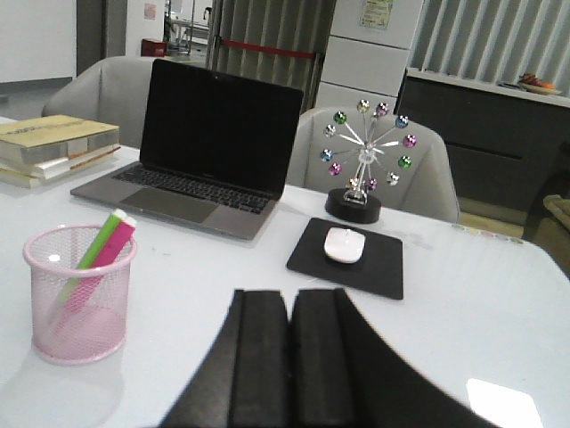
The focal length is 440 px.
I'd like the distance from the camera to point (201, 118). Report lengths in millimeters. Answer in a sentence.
Point (201, 118) lies at roughly 842 mm from the camera.
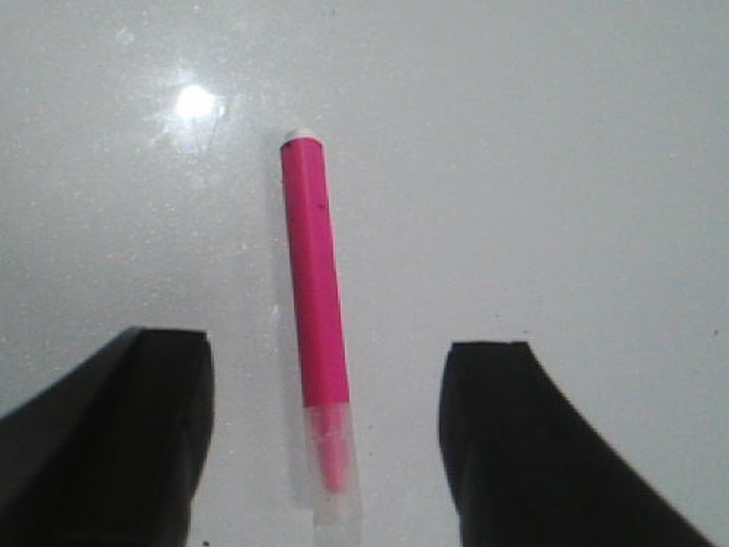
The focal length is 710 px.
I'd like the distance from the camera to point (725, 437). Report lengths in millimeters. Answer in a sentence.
Point (725, 437) lies at roughly 263 mm from the camera.
